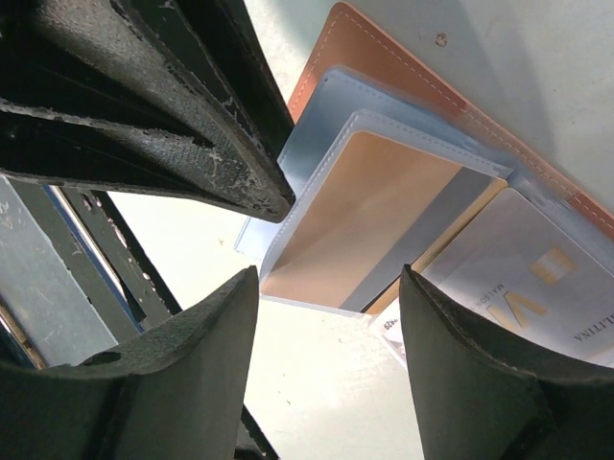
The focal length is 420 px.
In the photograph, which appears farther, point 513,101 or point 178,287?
point 178,287

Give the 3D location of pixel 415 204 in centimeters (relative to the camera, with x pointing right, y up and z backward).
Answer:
(3.4, 0.8, -12.8)

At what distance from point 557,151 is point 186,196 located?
0.373 feet

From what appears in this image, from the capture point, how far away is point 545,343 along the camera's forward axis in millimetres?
132

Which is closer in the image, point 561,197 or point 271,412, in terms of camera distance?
point 561,197

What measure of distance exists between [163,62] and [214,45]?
2.8 centimetres

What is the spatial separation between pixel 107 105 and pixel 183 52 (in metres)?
0.026

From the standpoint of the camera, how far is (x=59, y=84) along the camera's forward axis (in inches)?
3.85

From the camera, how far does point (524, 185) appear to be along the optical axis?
0.413 feet

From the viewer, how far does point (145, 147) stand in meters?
0.114

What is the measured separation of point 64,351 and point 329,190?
1.728 feet

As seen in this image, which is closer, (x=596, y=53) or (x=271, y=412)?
(x=596, y=53)

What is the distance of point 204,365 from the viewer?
0.087 meters

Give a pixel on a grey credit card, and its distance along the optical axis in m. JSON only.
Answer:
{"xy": [536, 287], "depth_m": 0.128}

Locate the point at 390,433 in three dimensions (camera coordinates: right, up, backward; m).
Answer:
(0.047, -0.114, -0.228)

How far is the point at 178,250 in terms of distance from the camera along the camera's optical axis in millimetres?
275

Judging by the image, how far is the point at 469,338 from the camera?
3.28 inches

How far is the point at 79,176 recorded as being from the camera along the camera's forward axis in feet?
0.371
